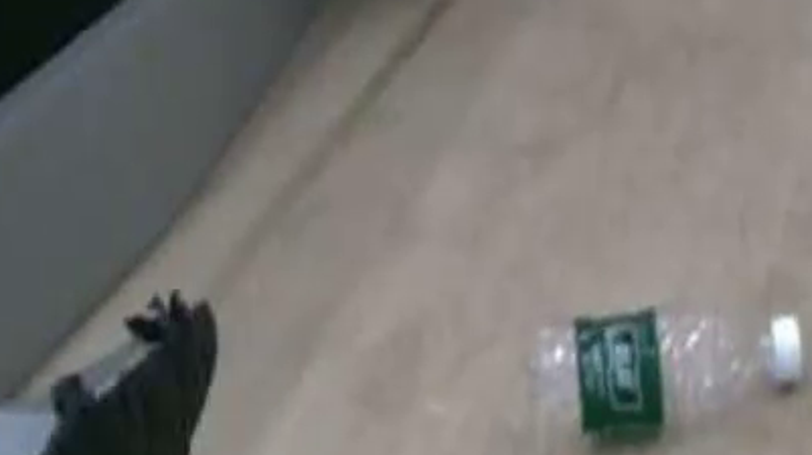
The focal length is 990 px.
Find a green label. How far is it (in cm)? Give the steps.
Position in the image: (620, 381)
Edge pixels: (580, 378), (661, 371)
Span in the image = √((661 − 580)² + (378 − 371)²) = 81 px
Real span ≈ 5.2 cm
Depth = focal length × real span ÷ span in the image = 990 × 5.2 ÷ 81 = 63.6 cm
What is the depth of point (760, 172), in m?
0.865
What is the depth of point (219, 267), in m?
1.044
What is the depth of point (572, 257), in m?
0.858
